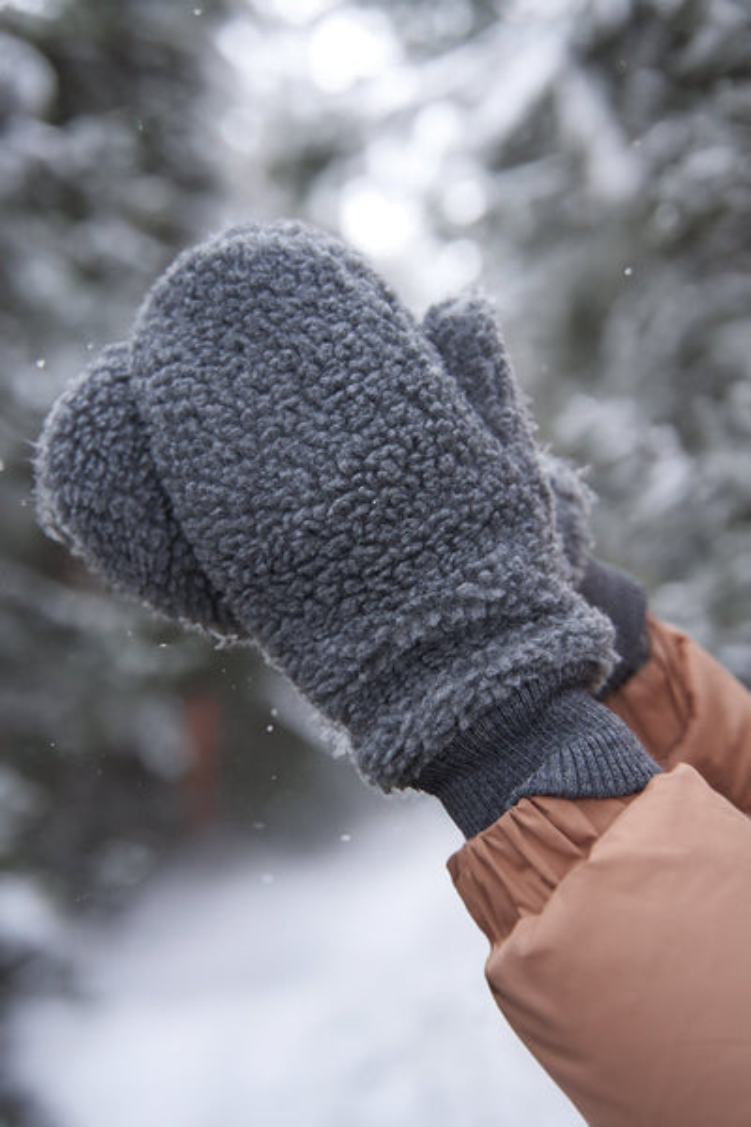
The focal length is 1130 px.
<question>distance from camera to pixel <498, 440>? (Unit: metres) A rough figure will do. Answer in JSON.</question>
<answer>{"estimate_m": 0.44}</answer>
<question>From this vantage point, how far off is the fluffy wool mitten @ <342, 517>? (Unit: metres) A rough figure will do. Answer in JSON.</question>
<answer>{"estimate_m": 0.42}</answer>
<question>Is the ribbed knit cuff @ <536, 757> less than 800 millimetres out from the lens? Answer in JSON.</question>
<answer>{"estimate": true}</answer>
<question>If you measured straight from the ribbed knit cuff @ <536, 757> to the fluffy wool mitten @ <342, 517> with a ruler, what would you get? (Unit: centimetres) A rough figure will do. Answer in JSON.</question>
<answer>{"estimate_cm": 11}</answer>
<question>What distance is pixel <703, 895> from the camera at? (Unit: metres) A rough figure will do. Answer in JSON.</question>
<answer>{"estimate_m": 0.39}</answer>
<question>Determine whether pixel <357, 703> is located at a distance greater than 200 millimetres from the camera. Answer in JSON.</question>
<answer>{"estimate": true}</answer>
